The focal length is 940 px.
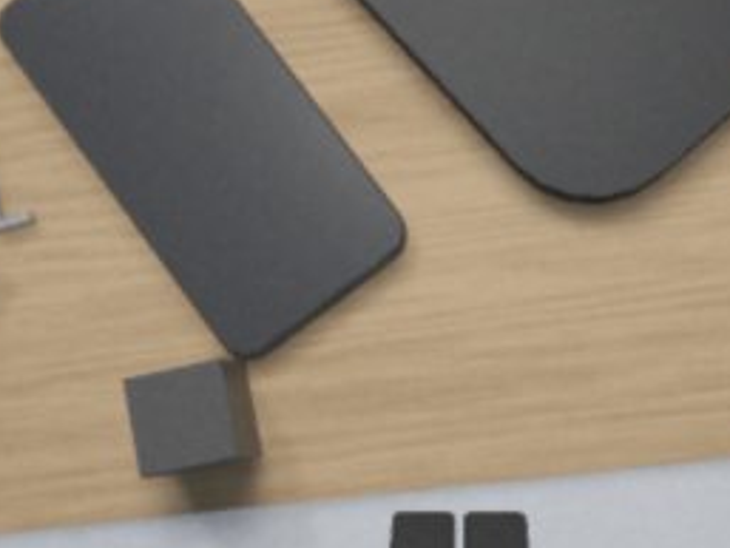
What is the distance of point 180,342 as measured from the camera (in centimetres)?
31.6

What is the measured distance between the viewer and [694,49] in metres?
0.31

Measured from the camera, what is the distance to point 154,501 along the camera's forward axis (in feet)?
1.01

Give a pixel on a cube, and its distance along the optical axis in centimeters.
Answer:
(191, 418), 28.0 centimeters

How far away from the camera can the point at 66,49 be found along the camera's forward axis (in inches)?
13.06

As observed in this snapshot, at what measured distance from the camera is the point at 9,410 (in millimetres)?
320

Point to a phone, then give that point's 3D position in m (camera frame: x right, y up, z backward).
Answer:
[203,132], at (-0.052, 0.045, -0.320)

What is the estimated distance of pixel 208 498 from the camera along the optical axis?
30.5cm

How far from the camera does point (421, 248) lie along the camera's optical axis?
31.1cm

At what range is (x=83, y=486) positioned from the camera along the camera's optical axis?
1.022 feet
